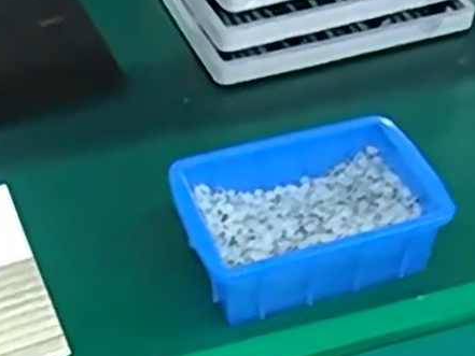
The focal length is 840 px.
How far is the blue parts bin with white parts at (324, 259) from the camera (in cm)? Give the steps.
Edge pixels: (190, 246), (437, 175)
Actual size: about 15.6 cm
Size in pixels = sqrt((437 - 190)^2 + (246 - 175)^2) = 257 px
Distance from the camera = focal length * actual size / size in pixels = 840 * 15.6 / 257 = 51.0 cm
